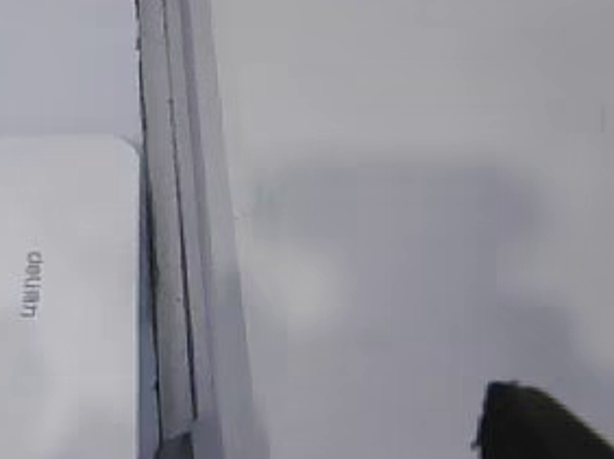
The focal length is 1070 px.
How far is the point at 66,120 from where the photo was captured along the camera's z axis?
386 mm

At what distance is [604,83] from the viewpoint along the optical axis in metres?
0.43

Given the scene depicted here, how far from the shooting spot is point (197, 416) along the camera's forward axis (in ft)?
1.05

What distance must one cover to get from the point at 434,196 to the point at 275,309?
7.7 cm

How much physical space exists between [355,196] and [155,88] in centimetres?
8.7

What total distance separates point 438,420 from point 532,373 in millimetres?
37

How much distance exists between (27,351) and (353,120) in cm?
17.1

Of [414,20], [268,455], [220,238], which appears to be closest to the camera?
[268,455]

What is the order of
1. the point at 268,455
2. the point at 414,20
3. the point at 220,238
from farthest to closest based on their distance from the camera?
the point at 414,20, the point at 220,238, the point at 268,455

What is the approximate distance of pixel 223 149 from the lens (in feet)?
1.31

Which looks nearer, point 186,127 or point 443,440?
point 443,440

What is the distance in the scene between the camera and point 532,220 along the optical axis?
0.39m

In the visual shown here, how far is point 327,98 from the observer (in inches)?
16.46

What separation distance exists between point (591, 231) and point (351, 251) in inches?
3.40

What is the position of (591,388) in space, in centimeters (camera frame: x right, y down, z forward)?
(9.0, 5.1, 35.1)

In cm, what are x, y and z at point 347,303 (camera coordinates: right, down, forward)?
(1.4, 2.5, 36.3)

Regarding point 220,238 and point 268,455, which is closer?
point 268,455

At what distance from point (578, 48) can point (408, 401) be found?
0.18 metres

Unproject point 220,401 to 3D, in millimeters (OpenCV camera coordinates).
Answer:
(-27, 54, 336)

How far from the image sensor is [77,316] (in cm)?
30.0

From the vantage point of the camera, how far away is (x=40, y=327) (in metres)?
0.30

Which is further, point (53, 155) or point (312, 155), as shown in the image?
point (312, 155)

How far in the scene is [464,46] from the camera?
44.2 cm
